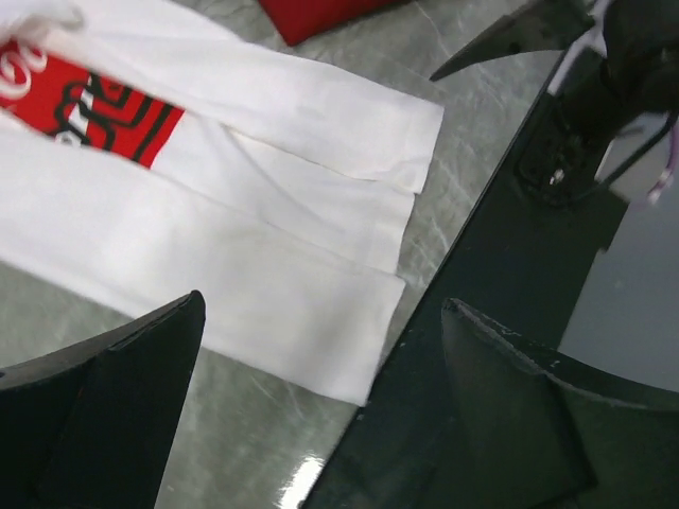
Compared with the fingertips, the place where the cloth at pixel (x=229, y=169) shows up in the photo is higher.
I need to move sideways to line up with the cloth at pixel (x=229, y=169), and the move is 8.8 cm to the left.
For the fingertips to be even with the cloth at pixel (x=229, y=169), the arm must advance 19.7 cm.
